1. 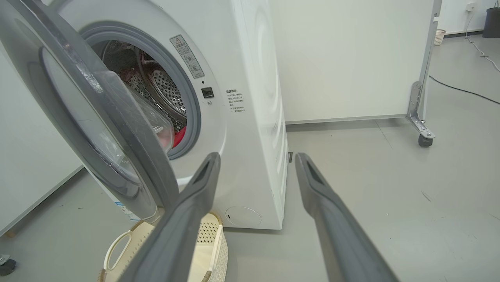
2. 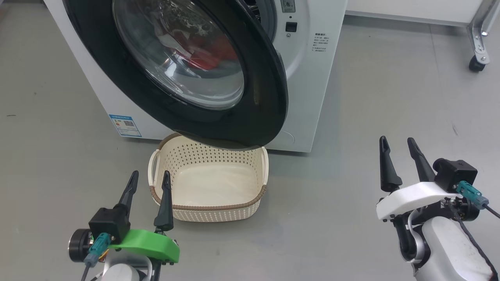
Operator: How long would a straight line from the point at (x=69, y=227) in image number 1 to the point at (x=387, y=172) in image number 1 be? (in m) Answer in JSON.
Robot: {"answer_m": 1.390}
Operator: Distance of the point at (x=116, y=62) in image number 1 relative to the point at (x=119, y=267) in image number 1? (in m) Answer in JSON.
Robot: {"answer_m": 0.553}
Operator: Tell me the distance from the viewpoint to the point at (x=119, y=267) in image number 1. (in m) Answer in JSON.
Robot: {"answer_m": 0.481}
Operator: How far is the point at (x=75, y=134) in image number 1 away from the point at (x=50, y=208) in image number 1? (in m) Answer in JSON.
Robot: {"answer_m": 0.880}
